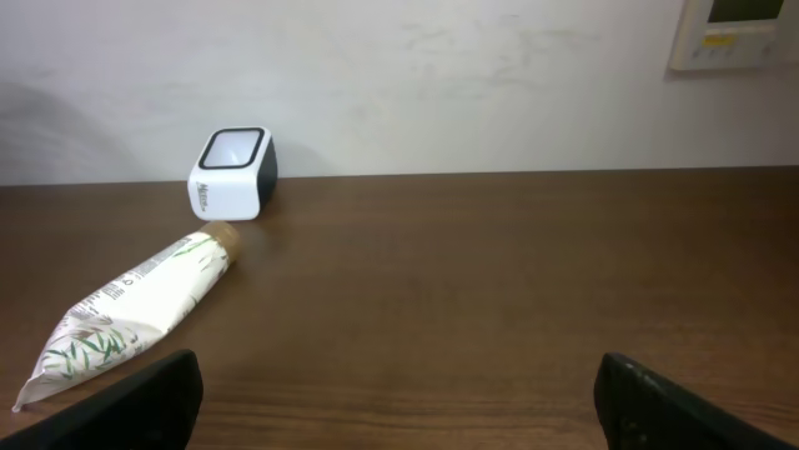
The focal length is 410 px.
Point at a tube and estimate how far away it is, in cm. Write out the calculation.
Location: (126, 316)
Endpoints: (103, 286), (143, 351)
Size in pixels = sqrt((143 - 103)**2 + (351 - 286)**2) = 76 px
True size ~ 6.5 cm
Distance from the camera = focal length * true size / size in pixels = 410 * 6.5 / 76 = 35.1 cm
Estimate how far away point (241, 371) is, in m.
0.310
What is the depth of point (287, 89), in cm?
57.8
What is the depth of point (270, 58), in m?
0.557
